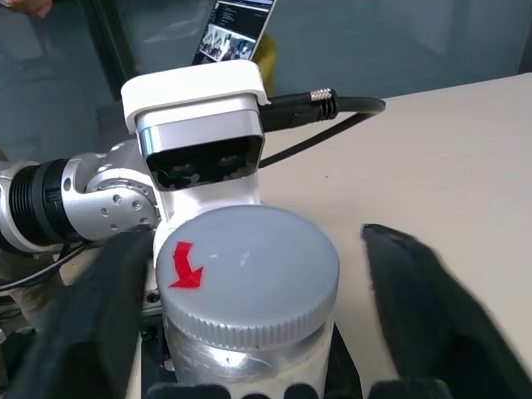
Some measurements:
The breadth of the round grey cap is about 51 mm.
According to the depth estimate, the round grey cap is 113 mm from the camera.
